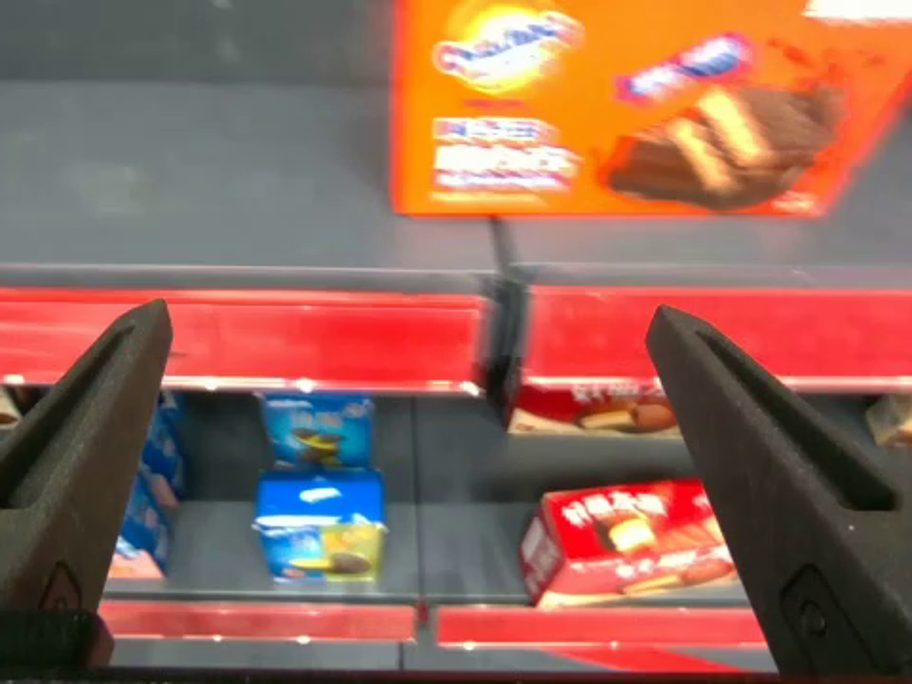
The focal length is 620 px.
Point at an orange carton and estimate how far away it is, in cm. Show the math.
Pixel: (629, 105)
Edges: (394, 108), (903, 108)
Span in the image = 903 - 394 = 509 px
Actual span ~ 18.1 cm
Depth = focal length * actual span / span in the image = 620 * 18.1 / 509 = 22.0 cm
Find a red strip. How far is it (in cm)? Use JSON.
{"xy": [240, 325], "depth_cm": 24.0}
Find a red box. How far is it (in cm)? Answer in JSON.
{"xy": [629, 536], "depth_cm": 48.8}
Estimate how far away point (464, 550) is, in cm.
60.1
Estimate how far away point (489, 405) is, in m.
0.699
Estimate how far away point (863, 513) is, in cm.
7.5
